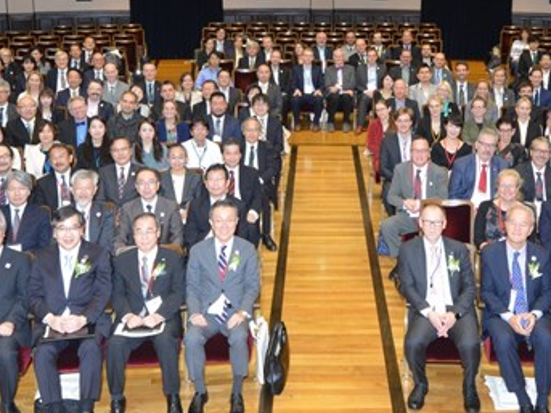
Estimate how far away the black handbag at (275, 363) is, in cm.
527.3
